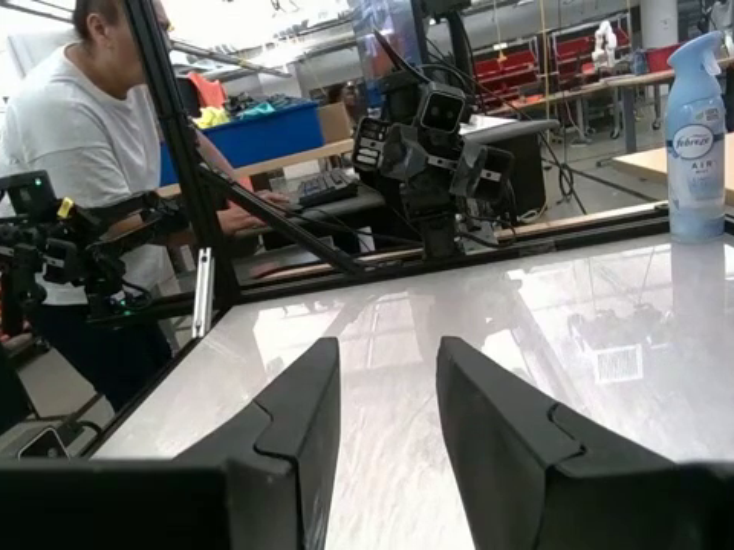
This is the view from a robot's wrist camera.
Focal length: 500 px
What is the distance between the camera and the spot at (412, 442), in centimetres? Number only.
41.3

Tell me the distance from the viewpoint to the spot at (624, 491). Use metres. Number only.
0.046

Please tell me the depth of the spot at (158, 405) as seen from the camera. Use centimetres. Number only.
57.3

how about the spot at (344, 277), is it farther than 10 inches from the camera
yes

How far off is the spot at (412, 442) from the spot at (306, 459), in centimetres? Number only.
37.1

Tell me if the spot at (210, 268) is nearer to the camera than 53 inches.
yes

